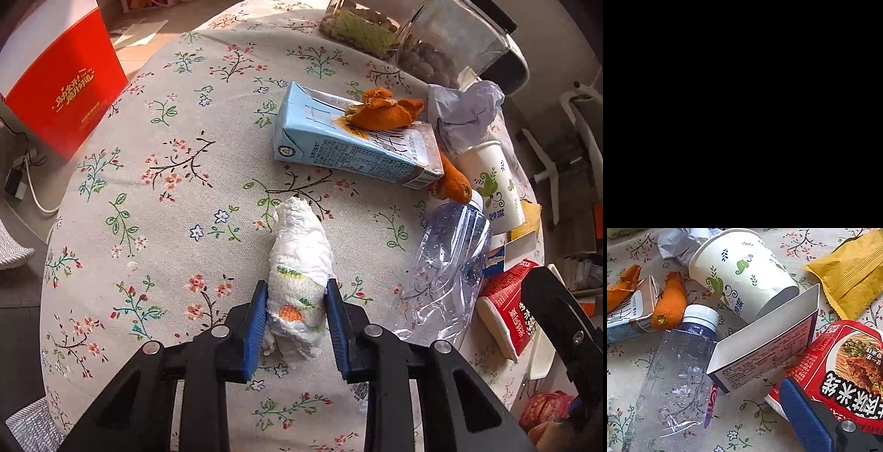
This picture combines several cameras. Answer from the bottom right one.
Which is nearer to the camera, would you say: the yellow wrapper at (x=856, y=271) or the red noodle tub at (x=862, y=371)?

red noodle tub

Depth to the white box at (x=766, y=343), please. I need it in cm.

14.6

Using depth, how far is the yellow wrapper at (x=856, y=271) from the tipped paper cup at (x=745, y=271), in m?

0.120

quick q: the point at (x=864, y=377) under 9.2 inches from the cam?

yes

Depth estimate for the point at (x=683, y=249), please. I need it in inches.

8.3

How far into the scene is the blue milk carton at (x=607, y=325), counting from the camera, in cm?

18.3

